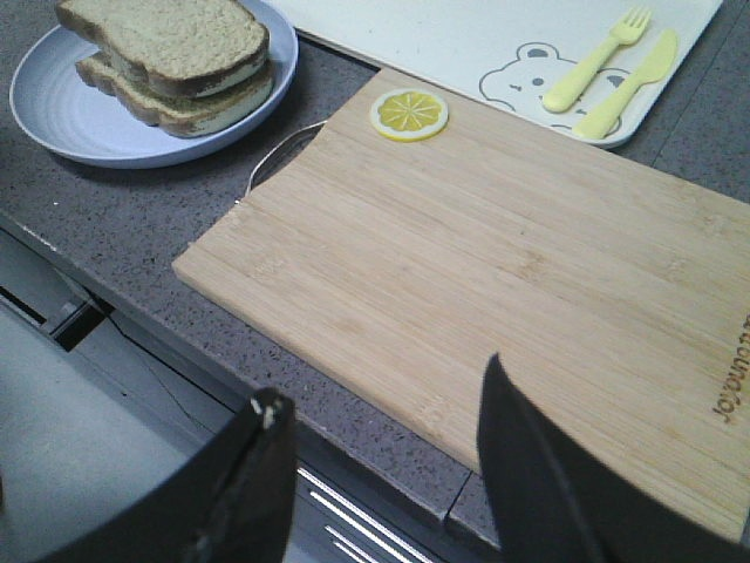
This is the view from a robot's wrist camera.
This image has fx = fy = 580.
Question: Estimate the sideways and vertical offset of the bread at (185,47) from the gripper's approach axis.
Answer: 14.2 centimetres left / 7.3 centimetres up

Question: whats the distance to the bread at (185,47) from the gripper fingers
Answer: 39.0 centimetres

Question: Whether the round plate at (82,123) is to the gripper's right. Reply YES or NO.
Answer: NO

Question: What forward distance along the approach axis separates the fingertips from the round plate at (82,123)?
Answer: 37.0 centimetres

